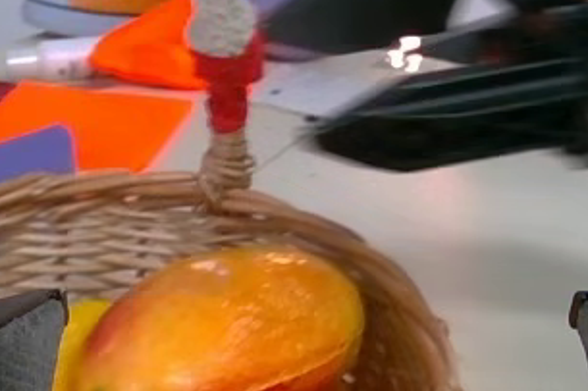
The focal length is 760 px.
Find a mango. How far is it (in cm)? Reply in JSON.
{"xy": [224, 345], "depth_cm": 20.9}
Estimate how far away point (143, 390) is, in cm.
20.1
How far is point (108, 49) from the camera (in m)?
0.69
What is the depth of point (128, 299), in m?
0.23
